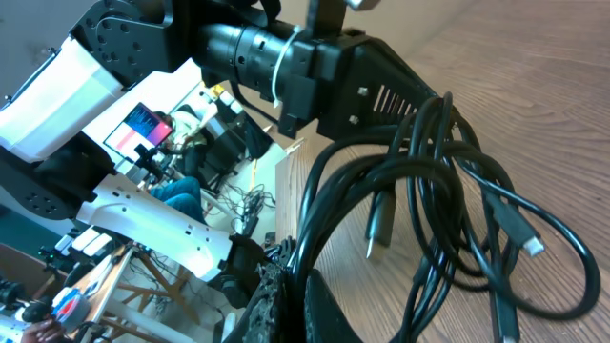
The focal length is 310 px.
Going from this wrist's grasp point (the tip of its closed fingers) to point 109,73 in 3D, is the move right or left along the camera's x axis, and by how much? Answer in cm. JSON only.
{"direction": "left", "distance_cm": 16.3}

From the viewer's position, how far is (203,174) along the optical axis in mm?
3624

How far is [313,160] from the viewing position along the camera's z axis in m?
0.856

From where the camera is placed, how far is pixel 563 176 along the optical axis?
1.232 ft

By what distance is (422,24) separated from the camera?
2.875 feet

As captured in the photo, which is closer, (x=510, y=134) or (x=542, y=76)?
(x=510, y=134)

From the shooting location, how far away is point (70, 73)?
10.60 inches

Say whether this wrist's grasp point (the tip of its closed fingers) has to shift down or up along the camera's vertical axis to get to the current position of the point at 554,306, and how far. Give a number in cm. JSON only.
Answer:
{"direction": "down", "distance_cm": 9.8}

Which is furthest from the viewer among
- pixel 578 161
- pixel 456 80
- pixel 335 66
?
pixel 456 80

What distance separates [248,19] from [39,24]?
3758 millimetres

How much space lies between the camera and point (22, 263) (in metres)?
2.639

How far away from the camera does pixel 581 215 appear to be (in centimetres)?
33.6

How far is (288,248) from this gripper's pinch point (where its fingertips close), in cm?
54.2

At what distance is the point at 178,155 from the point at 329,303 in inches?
135.41

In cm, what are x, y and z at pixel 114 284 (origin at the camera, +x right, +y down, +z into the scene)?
(-79.1, 48.3, 129.4)

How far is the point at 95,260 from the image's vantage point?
158.6 cm

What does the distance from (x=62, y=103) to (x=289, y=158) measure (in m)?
0.712

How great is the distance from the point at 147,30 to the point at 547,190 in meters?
0.460

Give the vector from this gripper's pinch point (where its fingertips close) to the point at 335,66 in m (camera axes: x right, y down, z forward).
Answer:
(0.021, -0.098, 0.093)

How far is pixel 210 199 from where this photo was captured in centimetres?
314.4

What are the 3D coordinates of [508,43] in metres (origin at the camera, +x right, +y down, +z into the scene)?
(0.421, -0.259, 0.627)

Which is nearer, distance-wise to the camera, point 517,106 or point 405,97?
point 405,97

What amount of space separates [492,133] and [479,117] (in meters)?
0.054

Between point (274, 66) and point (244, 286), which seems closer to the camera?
point (274, 66)

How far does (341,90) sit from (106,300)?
141.9 centimetres

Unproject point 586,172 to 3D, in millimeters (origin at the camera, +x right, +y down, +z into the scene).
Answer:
(335, 3, 361)

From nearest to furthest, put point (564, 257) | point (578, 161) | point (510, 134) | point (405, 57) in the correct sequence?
point (564, 257) < point (578, 161) < point (510, 134) < point (405, 57)
